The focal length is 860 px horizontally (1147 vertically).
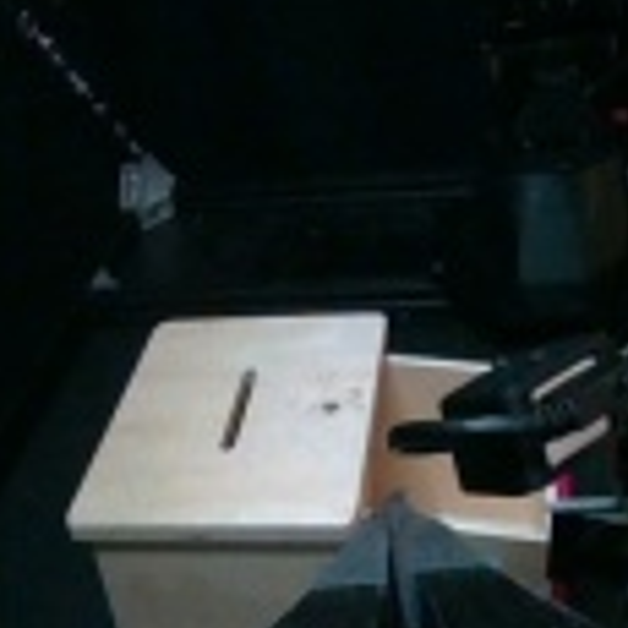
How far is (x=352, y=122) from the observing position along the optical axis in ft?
3.195

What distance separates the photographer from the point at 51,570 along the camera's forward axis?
607 millimetres

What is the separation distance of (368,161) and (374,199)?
0.041 meters

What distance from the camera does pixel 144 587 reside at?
465 mm

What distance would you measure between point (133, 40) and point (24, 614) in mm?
556

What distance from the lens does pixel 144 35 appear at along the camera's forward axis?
3.226 ft

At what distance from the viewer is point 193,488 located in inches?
17.87

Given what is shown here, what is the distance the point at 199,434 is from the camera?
486 mm

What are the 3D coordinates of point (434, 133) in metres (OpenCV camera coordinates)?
(0.134, -0.148, 0.958)

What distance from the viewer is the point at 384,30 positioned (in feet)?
3.009

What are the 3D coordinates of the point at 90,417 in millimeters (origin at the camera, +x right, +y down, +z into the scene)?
(-185, 66, 726)

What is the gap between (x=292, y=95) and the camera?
38.38 inches

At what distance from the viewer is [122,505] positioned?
0.454 meters

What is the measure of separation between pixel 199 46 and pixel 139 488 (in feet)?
1.931

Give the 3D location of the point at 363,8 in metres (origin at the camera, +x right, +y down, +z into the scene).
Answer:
(0.053, -0.237, 0.913)
